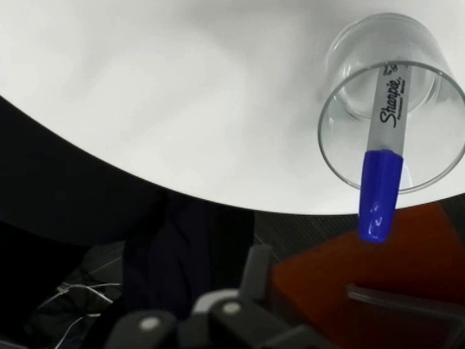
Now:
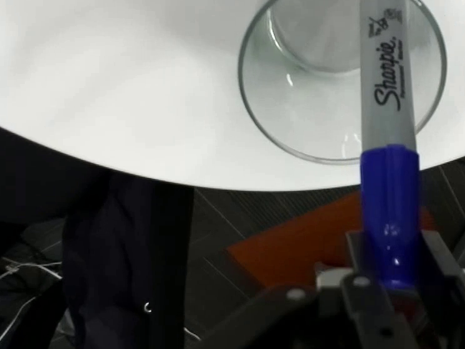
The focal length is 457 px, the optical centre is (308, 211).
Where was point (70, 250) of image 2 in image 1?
[131, 268]
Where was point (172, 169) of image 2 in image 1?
[243, 195]
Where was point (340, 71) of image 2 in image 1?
hidden
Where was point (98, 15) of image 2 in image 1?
[195, 77]
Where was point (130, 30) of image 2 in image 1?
[219, 88]
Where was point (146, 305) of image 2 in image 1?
hidden
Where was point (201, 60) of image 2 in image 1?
[273, 109]
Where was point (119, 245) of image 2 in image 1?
[176, 264]
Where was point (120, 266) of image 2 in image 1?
[178, 283]
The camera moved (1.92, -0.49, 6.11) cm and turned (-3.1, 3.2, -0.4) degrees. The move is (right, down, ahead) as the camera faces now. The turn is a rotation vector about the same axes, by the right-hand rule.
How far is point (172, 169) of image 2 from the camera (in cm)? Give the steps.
In image 1: (243, 195)
Lens distortion: small
With the camera's turn undone = (243, 195) rotated by (3.1, -3.2, 0.4) degrees = (217, 169)
Shift in x = 217 - 172 = 45 px
Pixels from centre = 217 - 308 = -91 px
Depth = (focal length · move right - pixels from centre · move ahead) / shift = (457 · 1.92 - (-91) · 6.11) / 45 = (877.44 - (-556.01)) / 45 = 1433.45 / 45 = 31.9 cm
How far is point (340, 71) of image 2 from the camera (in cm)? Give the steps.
In image 1: hidden, so can't triangulate
Depth by eye ≈ 26.8 cm
